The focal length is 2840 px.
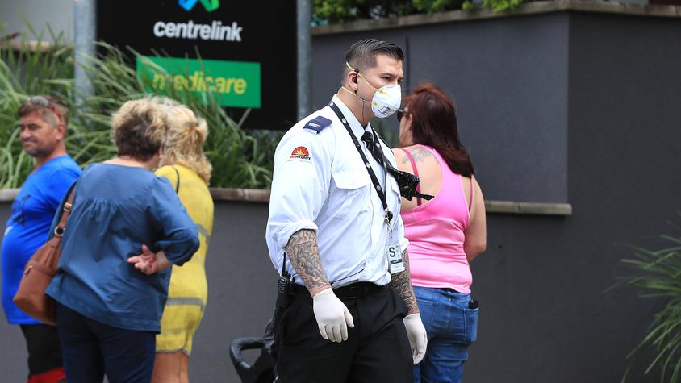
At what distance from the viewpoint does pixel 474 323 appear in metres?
12.3

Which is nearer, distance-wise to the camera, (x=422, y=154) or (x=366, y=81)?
(x=366, y=81)

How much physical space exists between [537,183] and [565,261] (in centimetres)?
82

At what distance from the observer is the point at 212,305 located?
18.9 meters

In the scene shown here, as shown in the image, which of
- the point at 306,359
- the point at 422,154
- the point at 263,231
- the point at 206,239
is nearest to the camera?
the point at 306,359

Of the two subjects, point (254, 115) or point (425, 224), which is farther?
point (254, 115)

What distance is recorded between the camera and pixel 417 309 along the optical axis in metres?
10.6

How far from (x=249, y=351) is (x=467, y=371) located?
5.31 ft

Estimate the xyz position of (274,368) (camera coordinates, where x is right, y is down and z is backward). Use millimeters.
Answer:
(-245, 659, -10575)

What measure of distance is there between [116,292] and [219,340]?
22.8ft

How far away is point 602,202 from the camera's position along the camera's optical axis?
2065cm

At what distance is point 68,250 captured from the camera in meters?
12.2

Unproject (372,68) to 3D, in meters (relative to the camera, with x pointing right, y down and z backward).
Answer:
(0.11, -0.44, -10.17)

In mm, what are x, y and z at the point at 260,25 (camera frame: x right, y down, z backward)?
(-620, -1283, -21902)

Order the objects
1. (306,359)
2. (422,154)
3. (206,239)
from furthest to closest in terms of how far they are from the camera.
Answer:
(206,239)
(422,154)
(306,359)

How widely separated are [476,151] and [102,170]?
9.91 m

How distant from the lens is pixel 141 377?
480 inches

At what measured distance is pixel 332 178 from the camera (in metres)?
9.92

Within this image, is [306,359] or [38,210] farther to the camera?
[38,210]

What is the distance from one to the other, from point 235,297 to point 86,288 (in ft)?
23.0

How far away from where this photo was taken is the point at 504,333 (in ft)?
65.4

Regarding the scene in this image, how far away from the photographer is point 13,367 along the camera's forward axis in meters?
19.1

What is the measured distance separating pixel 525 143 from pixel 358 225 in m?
11.2
